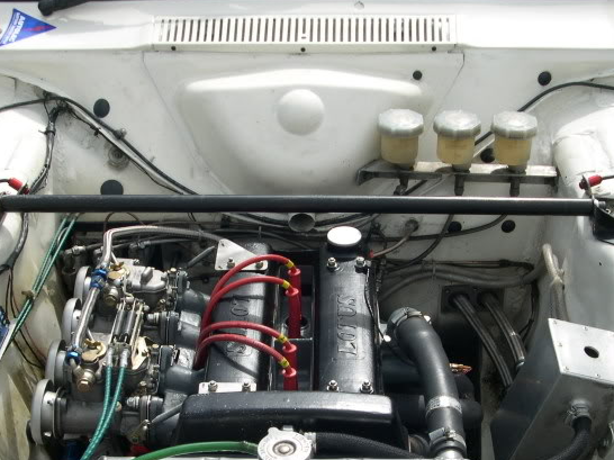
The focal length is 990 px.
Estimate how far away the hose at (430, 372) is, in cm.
131.5
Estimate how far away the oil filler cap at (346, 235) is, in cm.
148.0
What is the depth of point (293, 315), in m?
1.500
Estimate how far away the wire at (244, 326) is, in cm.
139.5
